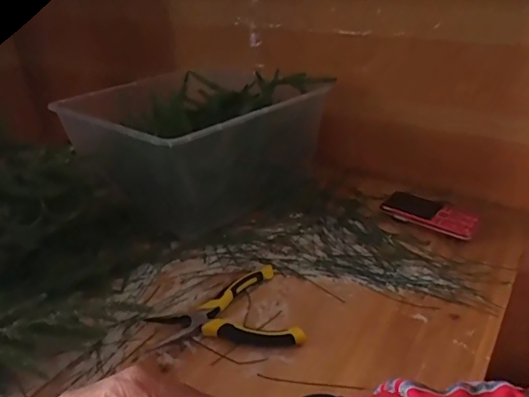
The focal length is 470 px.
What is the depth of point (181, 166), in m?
0.612
